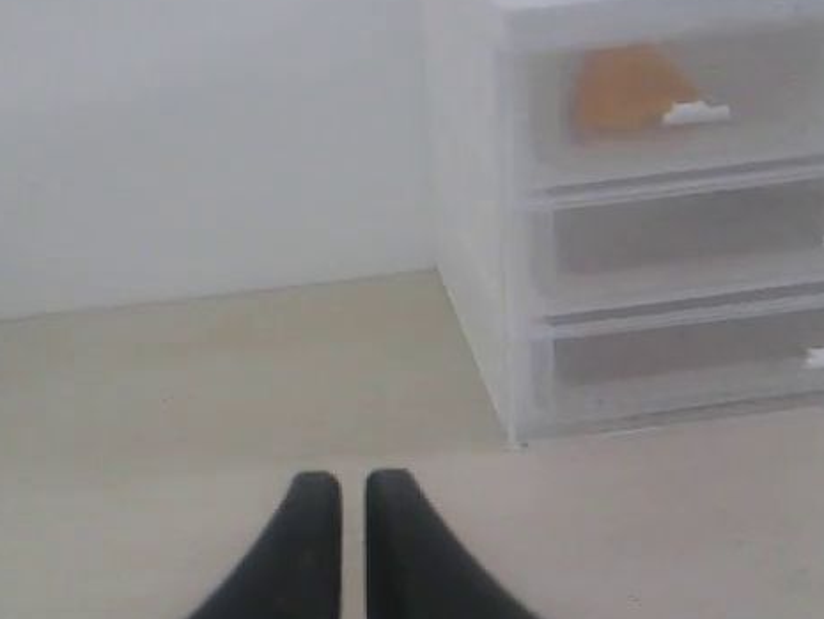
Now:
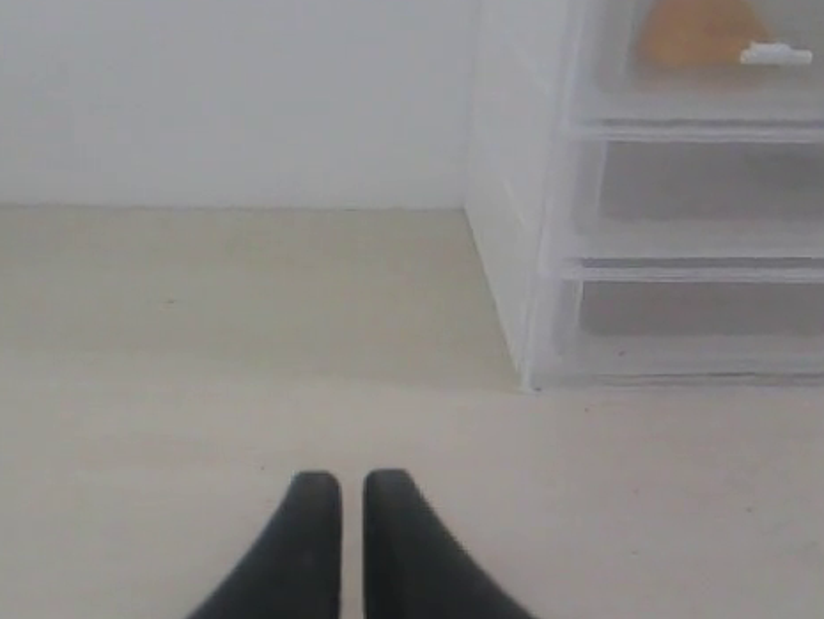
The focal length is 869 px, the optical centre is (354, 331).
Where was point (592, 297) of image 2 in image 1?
[564, 351]
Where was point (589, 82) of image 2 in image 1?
[528, 157]
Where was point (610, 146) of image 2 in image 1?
[556, 213]
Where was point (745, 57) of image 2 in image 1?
[667, 120]
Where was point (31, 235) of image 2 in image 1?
[23, 346]
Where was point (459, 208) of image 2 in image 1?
[432, 268]
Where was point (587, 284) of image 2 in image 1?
[557, 341]
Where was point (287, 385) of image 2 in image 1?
[284, 470]
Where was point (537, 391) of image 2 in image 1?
[523, 445]
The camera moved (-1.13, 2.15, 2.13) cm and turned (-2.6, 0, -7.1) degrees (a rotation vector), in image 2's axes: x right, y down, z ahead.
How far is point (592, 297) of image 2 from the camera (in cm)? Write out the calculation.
Same point in image 1: (564, 351)
Lens distortion: small
Corrected for the turn = (564, 351) rotated by (2.6, 0, 7.1) degrees = (562, 337)
Parallax in y = 337 - 297 = 40 px
Pixels from centre = 337 - 331 = 6 px
Depth = (focal length * move down - pixels from centre * move ahead) / parallax = (869 * 2.15 - 6 * 2.13) / 40 = (1868.35 - 12.78) / 40 = 1855.57 / 40 = 46.4 cm
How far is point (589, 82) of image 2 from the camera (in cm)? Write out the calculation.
Same point in image 1: (528, 157)
Lens distortion: small
Corrected for the turn = (528, 157) rotated by (2.6, 0, 7.1) degrees = (552, 139)
Parallax in y = 139 - 82 = 57 px
Pixels from centre = 139 - 331 = -192 px
Depth = (focal length * move down - pixels from centre * move ahead) / parallax = (869 * 2.15 - (-192) * 2.13) / 57 = (1868.35 - (-408.96)) / 57 = 2277.31 / 57 = 40.0 cm
